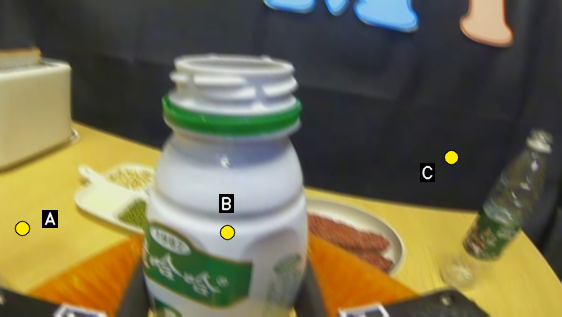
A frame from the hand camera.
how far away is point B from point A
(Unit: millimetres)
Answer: 350 mm
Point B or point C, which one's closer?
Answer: Point B
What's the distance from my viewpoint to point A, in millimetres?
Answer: 287 mm
